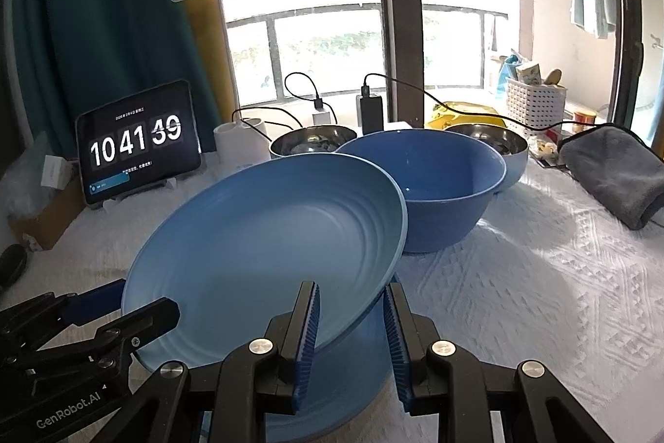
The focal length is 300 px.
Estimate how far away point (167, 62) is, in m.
0.42
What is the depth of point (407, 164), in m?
0.34
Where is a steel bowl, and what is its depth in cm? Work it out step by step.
Location: (312, 139)
Endpoints: (270, 144), (356, 135)
Size in pixels = √((356 − 270)² + (144 − 135)²) = 86 px
True size ≈ 11.8 cm
Depth = focal length × true size ÷ size in pixels = 300 × 11.8 ÷ 86 = 41.2 cm
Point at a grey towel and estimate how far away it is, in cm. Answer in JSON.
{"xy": [599, 164], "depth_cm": 34.1}
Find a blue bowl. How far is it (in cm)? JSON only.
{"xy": [447, 175], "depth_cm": 32.9}
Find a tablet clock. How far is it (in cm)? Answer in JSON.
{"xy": [135, 142], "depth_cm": 42.2}
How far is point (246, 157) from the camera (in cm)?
47.7
